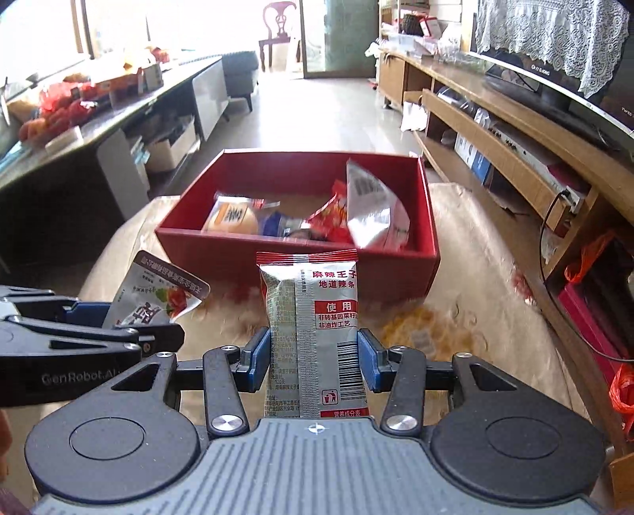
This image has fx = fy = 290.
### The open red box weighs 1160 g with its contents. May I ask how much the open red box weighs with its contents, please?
1160 g

### How far off is the silver-and-red spicy strip packet near (x=312, y=329) from whoever took this picture? Use cm.
about 13.8 centimetres

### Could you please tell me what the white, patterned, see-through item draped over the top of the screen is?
It is a piece of lace cloth.

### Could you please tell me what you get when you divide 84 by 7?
Twelve

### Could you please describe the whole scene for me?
A black gripper with blue-lined fingers holds a silver, red and white packet above a table with a light brown covering. Behind it is an open red box with several packets inside. A wooden TV bench runs along the right, a cluttered table stands on the left, and bright light comes from the far end of the room.

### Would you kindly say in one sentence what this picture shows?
A black gripper holds a small snack packet in front of an open red box containing more packets, in a living room.

